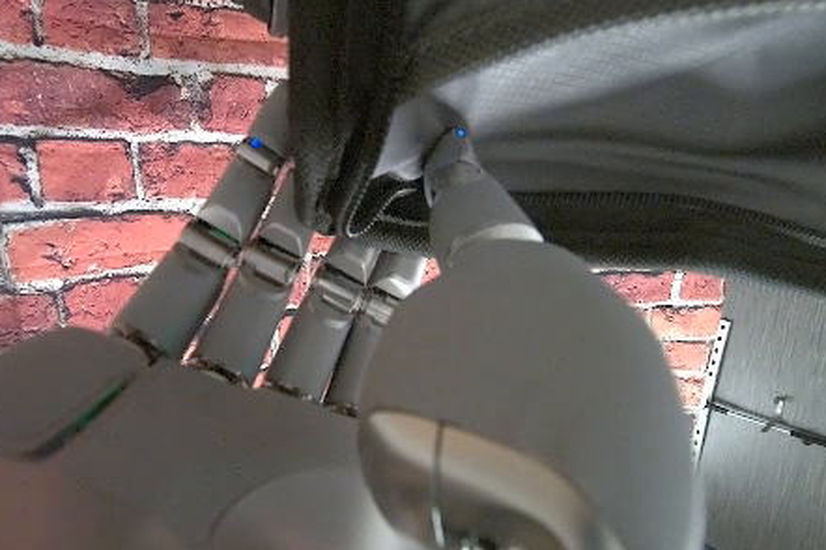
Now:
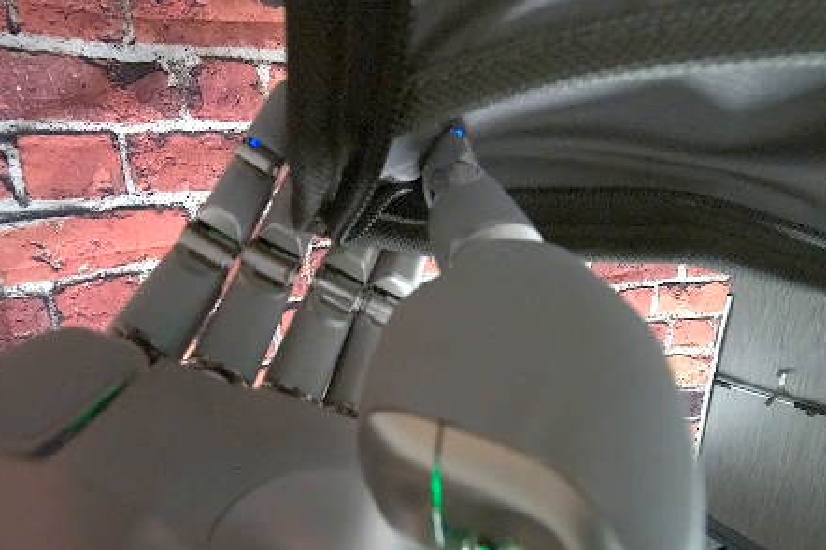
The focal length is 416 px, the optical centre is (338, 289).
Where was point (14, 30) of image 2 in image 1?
[38, 43]
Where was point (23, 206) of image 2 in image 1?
[38, 207]
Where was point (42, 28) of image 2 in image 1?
[64, 42]
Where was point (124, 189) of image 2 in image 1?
[134, 195]
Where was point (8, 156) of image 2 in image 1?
[26, 159]
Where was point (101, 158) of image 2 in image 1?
[114, 164]
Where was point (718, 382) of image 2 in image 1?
[713, 407]
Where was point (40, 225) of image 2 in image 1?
[53, 225]
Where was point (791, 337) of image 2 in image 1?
[788, 365]
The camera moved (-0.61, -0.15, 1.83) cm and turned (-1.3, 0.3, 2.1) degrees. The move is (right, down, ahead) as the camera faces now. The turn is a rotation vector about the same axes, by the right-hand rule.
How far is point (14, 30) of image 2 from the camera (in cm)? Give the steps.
Same point in image 1: (38, 43)
Lens distortion: small, but non-square pixels can throw off triangulation
Depth ≈ 37.8 cm
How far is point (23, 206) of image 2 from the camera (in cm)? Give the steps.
Same point in image 1: (38, 207)
Lens distortion: small
Corrected for the turn = (38, 207) rotated by (1.3, -0.3, -2.1) degrees = (30, 208)
Parallax in x = 30 − 23 = 7 px, too small to triangulate
Depth ≈ 39.8 cm
